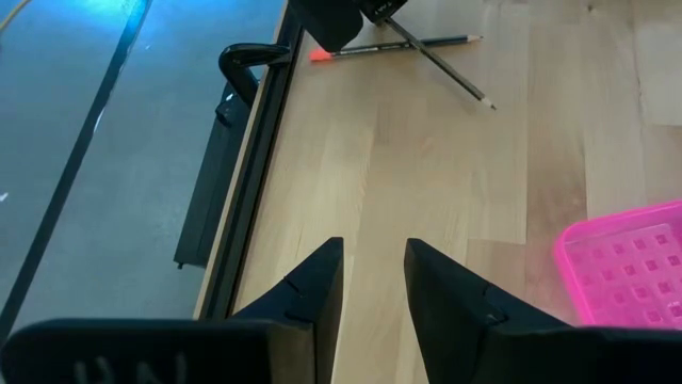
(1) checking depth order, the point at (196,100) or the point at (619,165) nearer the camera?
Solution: The point at (619,165).
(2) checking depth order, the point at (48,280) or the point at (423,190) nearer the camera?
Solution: The point at (423,190).
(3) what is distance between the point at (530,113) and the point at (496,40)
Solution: About 3.6 inches.
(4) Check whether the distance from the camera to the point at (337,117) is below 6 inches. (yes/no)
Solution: No.
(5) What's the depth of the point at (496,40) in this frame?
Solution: About 14.0 inches.
